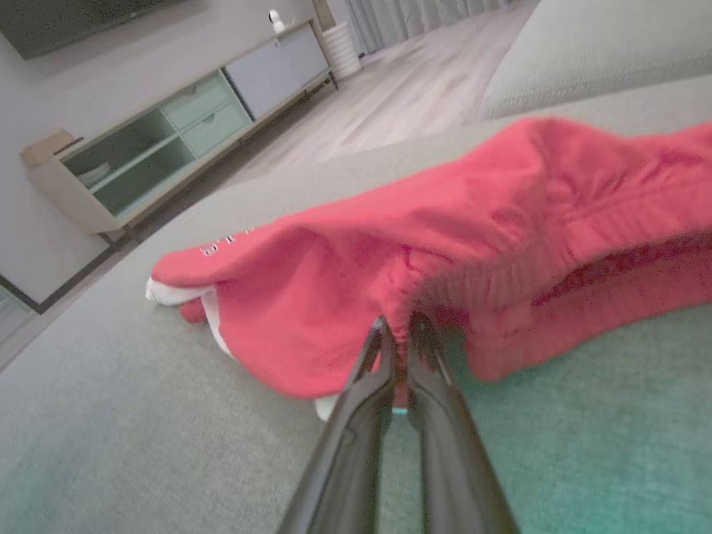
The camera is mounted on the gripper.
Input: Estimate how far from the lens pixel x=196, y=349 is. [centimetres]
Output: 23.2
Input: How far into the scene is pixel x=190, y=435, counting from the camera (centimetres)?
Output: 18.1
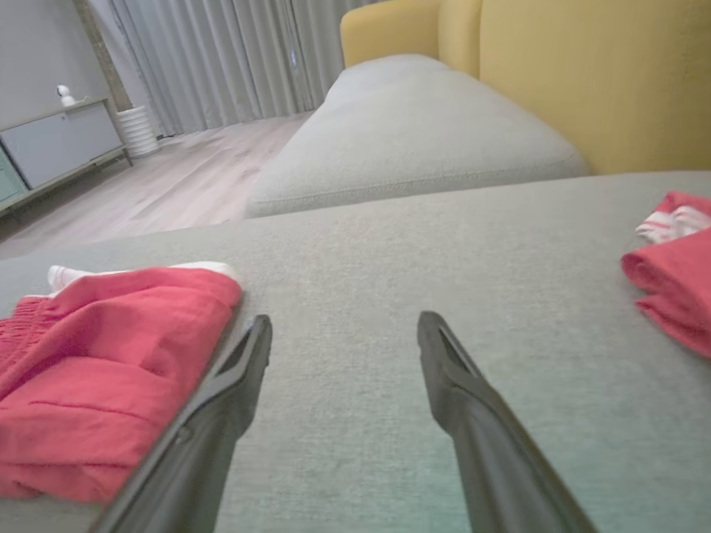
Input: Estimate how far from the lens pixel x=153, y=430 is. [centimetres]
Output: 15.3
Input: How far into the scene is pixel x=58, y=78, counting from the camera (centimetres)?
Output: 255.6
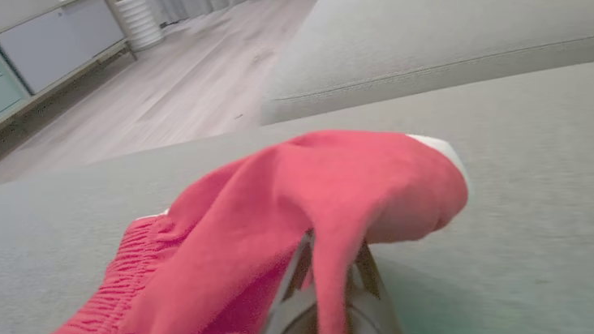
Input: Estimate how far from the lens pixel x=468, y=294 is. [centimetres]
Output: 15.2
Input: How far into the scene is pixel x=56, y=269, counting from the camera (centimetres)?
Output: 27.3
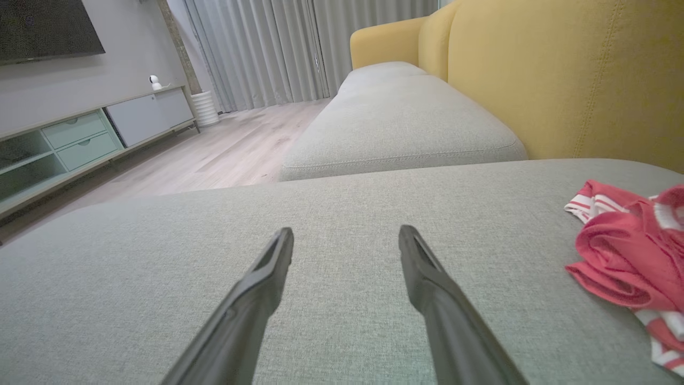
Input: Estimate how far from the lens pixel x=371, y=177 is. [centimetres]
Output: 39.4
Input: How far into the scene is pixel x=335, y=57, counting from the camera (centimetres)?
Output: 323.3
